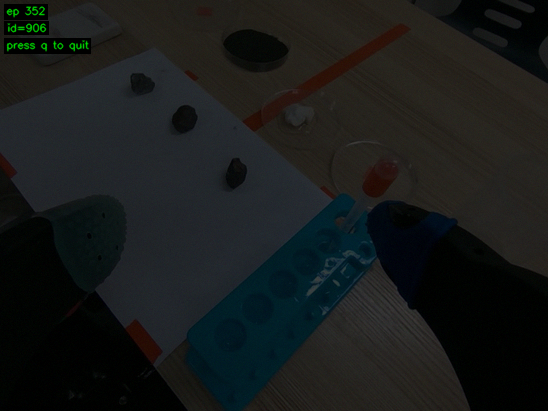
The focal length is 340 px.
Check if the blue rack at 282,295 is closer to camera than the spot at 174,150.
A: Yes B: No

A: Yes

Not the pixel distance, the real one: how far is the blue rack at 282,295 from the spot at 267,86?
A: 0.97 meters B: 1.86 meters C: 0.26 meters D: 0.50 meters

C: 0.26 meters

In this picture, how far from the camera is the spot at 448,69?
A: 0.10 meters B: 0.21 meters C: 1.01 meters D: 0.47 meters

D: 0.47 meters

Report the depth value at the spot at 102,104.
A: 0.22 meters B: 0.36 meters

B: 0.36 meters

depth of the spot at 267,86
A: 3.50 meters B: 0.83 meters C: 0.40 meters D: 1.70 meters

C: 0.40 meters

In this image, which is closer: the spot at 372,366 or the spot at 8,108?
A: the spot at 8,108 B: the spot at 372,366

B: the spot at 372,366

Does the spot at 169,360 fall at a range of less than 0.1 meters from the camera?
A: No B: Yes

A: No

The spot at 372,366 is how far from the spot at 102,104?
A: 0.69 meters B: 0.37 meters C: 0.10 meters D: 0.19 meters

B: 0.37 meters

